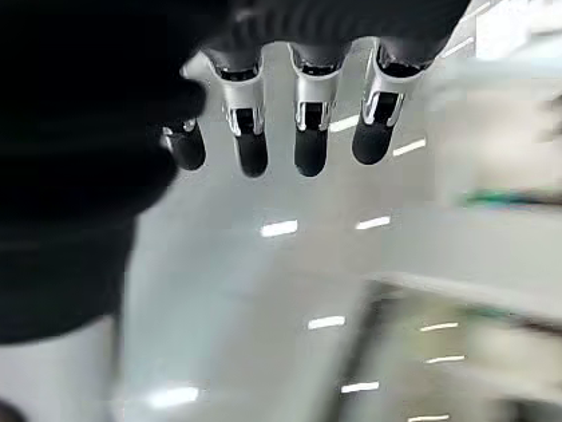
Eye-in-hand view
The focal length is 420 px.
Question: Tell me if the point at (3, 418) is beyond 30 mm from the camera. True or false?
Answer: true

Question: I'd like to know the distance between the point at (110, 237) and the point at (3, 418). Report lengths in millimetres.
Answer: I'd say 37 mm.

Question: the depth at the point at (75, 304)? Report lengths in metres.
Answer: 0.059 m from the camera.

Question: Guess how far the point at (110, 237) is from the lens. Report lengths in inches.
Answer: Roughly 2.3 in from the viewpoint.

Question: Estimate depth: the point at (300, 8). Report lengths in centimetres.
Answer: Roughly 8.1 cm from the viewpoint.

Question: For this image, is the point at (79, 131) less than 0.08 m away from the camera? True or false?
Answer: true

